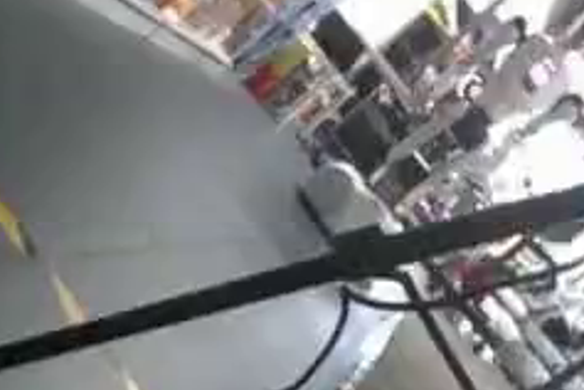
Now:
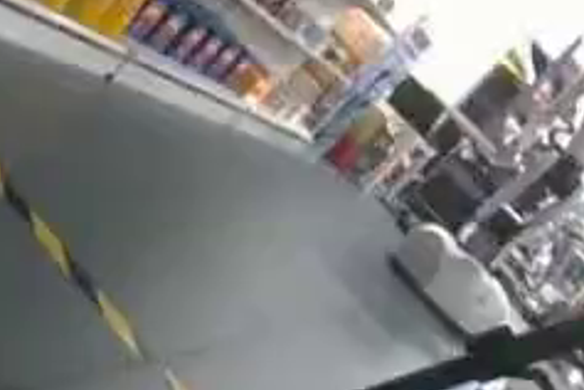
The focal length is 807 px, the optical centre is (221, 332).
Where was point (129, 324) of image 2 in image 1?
[15, 220]
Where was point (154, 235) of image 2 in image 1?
[51, 136]
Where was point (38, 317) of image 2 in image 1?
out of view
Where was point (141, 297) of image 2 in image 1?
[32, 195]
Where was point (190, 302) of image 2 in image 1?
[84, 207]
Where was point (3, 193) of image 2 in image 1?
out of view
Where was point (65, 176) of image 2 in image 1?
out of view
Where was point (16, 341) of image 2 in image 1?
out of view
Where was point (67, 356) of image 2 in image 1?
out of view
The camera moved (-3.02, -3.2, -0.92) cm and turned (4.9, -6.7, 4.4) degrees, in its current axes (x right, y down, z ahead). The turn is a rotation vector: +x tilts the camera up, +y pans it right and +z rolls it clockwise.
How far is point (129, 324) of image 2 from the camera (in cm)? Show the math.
In image 1: (15, 220)
Lens distortion: small
Without the rotation = (15, 220) rotated by (-4.9, 6.7, -4.4) degrees = (109, 303)
Shift in y = 303 − 324 = -21 px
Pixels from centre = 303 − 332 = -29 px
Depth = (focal length × move down − pixels from centre × move ahead) ÷ shift = (807 × (-3.2) − (-29) × (-0.92)) ÷ (-21) = (-2582.4 − 26.68) ÷ (-21) = -2609.08 ÷ (-21) = 124.2 cm
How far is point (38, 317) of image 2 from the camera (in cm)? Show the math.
In image 1: out of view, so can't triangulate
Depth by eye ≈ 106.3 cm
